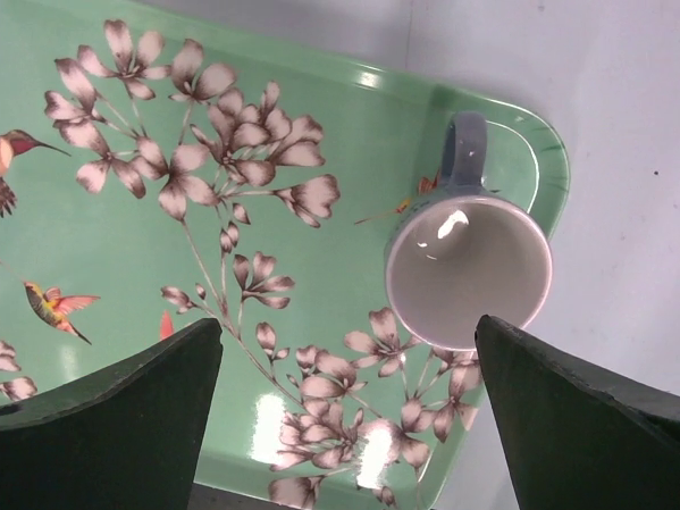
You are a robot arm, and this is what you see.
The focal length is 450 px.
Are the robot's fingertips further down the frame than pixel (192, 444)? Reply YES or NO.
NO.
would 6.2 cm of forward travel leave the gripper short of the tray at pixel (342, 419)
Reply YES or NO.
NO.
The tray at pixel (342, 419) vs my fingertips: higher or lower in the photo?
Lower.
